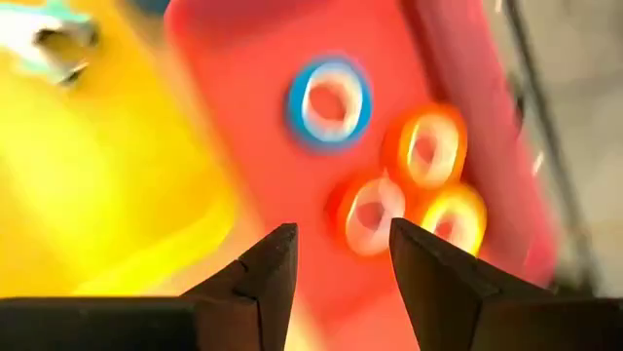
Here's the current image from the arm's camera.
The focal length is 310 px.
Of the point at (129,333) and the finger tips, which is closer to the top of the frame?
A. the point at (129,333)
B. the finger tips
B. the finger tips
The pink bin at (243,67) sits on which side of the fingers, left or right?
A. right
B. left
B. left
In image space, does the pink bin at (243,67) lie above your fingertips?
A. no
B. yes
B. yes
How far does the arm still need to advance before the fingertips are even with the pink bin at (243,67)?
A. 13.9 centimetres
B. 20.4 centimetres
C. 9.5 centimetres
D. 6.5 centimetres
A. 13.9 centimetres
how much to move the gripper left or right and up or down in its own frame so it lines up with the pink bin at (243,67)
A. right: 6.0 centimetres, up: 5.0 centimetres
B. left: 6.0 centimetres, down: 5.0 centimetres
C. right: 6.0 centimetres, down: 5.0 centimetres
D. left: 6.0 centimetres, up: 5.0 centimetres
D. left: 6.0 centimetres, up: 5.0 centimetres
